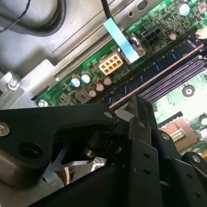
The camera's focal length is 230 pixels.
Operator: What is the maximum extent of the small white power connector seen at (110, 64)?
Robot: I'd put the small white power connector seen at (110, 64) at 2.0 centimetres.
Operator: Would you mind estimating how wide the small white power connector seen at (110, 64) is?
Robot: That'd be about 1.3 centimetres.
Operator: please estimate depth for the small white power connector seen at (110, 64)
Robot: It's 18.3 centimetres away.
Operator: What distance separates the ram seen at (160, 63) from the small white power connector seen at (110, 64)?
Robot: Estimated: 4.0 centimetres.
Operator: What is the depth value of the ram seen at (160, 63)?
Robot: The camera is 17.5 centimetres from the ram seen at (160, 63).
